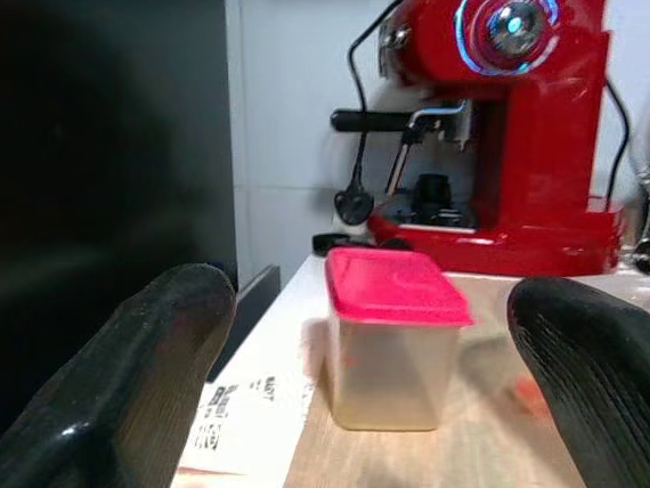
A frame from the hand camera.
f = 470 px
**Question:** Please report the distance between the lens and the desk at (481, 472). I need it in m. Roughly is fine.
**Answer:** about 0.21 m

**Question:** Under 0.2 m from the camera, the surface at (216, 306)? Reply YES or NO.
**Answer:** YES

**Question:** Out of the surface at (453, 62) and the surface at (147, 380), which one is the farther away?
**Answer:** the surface at (453, 62)

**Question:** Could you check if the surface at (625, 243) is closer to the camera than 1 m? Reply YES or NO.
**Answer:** YES

